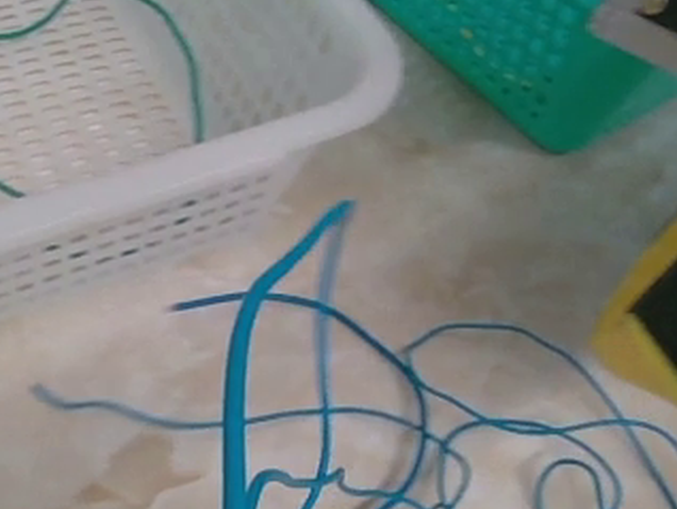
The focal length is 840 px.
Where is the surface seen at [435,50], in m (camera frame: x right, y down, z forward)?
(0.051, -0.110, 0.463)

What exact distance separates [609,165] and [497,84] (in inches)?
2.75

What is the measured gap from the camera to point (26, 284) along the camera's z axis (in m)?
0.29

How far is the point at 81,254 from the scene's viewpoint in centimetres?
29.5

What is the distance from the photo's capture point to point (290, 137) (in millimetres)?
270

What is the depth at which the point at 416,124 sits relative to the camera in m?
0.44

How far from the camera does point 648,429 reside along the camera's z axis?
35.0 centimetres

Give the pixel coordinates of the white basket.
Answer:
[86,239]

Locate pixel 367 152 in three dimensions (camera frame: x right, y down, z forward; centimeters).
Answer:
(1.3, -5.0, 42.0)

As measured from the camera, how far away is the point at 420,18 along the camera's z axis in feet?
1.49

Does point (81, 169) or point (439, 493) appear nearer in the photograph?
point (439, 493)

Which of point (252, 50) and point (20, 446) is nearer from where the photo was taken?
point (20, 446)

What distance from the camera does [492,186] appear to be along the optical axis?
420 millimetres

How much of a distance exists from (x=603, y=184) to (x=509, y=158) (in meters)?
0.05

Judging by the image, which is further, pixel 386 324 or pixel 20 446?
pixel 386 324

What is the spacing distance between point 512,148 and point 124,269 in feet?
0.69

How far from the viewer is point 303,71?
334 mm

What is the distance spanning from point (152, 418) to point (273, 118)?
135 millimetres
